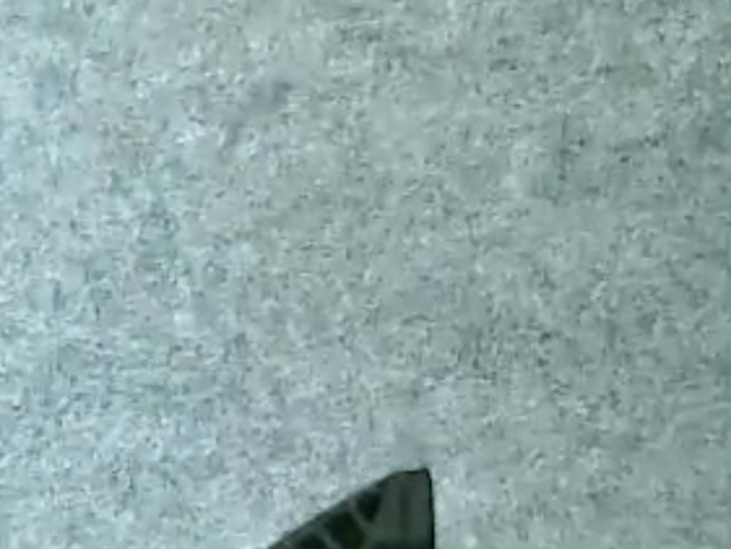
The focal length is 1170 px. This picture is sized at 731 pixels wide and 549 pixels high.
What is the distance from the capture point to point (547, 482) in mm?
257

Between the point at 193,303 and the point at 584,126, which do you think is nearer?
the point at 584,126

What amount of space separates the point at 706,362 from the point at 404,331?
0.069m

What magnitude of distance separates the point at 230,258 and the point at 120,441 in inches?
2.02

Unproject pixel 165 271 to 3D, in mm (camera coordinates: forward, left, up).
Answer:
(293, 48, 1)

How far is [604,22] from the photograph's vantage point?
0.264 meters

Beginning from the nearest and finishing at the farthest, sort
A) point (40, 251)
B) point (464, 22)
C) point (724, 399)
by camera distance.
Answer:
point (724, 399) < point (464, 22) < point (40, 251)

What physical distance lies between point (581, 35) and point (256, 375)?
0.360 ft

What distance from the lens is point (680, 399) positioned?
24.9 centimetres

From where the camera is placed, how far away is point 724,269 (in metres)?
0.249

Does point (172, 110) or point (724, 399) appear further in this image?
point (172, 110)

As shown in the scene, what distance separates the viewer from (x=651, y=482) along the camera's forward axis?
0.249m

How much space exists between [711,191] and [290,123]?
10.1 cm

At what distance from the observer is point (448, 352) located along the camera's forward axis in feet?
0.878

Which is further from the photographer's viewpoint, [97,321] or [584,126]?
[97,321]

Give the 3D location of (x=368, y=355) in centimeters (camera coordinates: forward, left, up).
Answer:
(27.4, -0.1, -1.9)

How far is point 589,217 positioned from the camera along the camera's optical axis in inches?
10.23

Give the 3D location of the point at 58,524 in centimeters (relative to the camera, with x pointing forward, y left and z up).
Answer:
(29.4, 7.4, -6.1)

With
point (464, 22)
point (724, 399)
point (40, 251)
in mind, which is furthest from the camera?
point (40, 251)

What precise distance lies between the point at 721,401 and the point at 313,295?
0.320 ft

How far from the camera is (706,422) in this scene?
247mm

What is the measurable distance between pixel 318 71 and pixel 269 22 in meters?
0.018

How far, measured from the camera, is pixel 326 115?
0.284m
